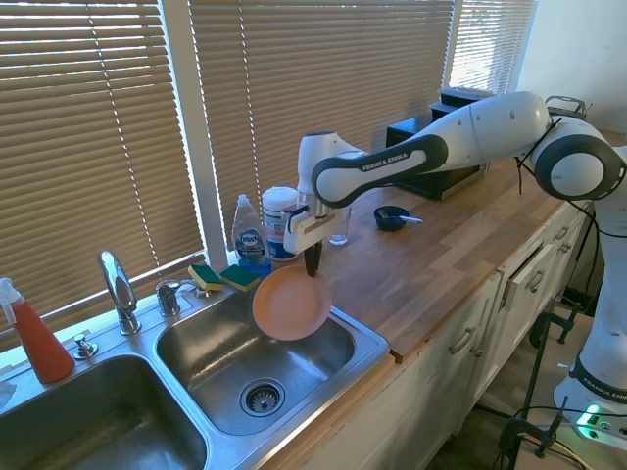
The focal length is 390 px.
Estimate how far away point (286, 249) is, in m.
0.874
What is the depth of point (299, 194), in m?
0.883
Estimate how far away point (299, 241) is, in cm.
86.6
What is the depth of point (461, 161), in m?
0.708
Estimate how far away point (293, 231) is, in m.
0.853
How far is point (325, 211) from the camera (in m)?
0.886
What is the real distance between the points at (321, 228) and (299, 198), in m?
0.101
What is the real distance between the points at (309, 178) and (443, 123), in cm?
29.4
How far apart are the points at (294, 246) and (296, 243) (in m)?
0.008
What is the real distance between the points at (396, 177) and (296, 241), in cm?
26.4
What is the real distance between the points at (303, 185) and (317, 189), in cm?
11.5
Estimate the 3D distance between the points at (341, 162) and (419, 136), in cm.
14.8
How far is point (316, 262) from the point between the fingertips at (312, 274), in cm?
3.7
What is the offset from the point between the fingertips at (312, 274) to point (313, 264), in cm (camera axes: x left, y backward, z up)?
-0.5, 2.7, 2.7
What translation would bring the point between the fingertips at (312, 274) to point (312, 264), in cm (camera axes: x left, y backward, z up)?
0.0, 3.0, 2.7
